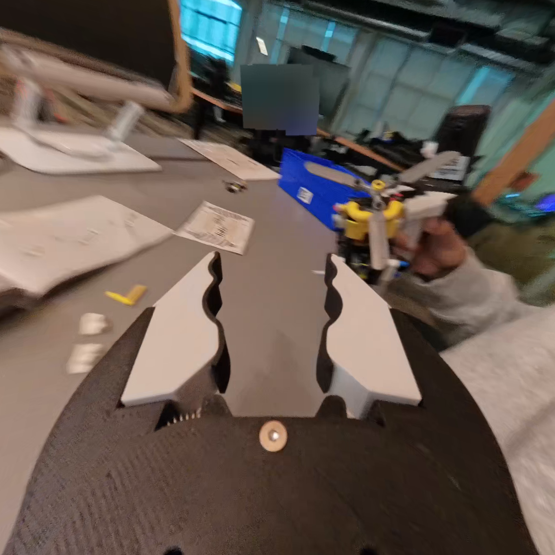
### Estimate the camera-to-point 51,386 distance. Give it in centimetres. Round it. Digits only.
16

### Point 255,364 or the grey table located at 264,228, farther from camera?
grey table located at 264,228

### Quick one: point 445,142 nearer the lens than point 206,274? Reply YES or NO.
NO

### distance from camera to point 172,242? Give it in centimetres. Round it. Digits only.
33

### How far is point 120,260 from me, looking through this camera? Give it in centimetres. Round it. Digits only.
27

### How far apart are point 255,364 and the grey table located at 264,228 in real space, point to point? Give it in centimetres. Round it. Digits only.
30

